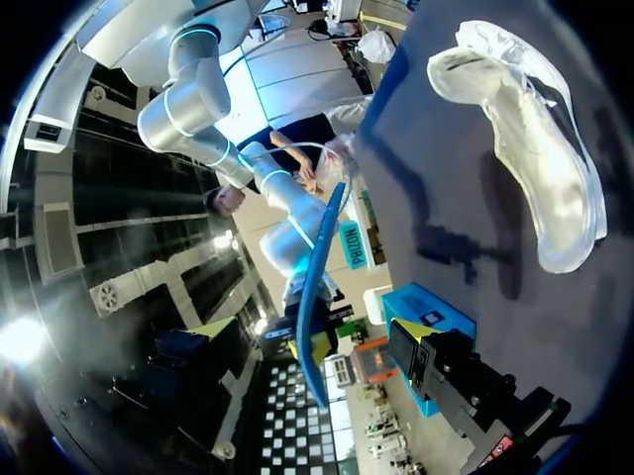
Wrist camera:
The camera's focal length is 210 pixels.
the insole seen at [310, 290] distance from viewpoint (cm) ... 17
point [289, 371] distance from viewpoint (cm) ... 635
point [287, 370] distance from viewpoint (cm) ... 638
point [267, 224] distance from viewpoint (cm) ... 226
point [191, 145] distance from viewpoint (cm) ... 36
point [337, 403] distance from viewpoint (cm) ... 528
